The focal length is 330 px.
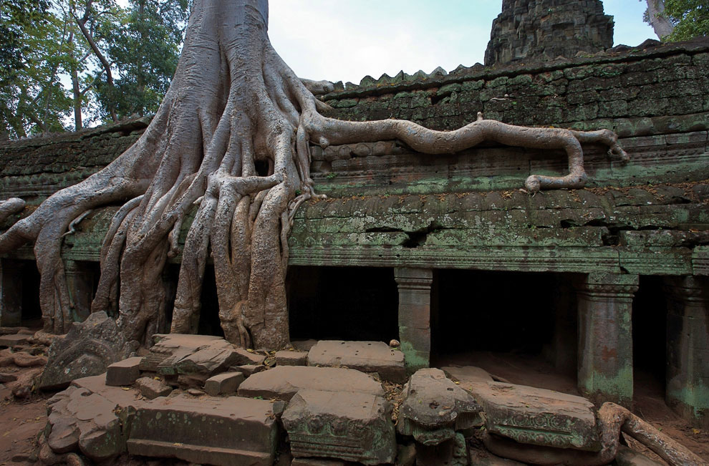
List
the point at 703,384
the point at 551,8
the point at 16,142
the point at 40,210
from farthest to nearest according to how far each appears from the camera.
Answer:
the point at 551,8 → the point at 16,142 → the point at 40,210 → the point at 703,384

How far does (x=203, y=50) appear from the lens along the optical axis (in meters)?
5.73

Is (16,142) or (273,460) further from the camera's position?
(16,142)

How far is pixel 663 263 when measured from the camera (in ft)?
10.4

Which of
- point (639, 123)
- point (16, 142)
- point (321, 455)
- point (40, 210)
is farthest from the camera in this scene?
point (16, 142)

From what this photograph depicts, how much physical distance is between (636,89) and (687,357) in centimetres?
336

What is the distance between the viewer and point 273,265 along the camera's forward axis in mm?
3879

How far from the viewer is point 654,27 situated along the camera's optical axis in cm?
1480

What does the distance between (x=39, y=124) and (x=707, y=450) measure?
22.6 m

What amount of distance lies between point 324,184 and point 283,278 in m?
1.83

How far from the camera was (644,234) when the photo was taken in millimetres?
3236

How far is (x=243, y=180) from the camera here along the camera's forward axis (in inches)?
175

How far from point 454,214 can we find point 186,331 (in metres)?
3.53

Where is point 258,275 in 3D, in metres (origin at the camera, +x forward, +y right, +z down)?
(3.85, -1.12, 0.49)

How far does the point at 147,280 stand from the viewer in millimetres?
4398

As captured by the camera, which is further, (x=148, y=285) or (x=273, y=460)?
(x=148, y=285)

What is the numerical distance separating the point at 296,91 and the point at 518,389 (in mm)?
5332

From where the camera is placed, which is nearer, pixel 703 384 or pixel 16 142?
pixel 703 384

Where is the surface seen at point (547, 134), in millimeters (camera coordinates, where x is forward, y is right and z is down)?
(4270, 2494, -1277)

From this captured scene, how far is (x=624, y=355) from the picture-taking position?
10.6ft

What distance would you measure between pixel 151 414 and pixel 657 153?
239 inches

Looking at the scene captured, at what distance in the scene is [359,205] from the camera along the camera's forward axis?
4.09 metres

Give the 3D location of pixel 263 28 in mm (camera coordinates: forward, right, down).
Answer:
(5941, -1642, -3683)
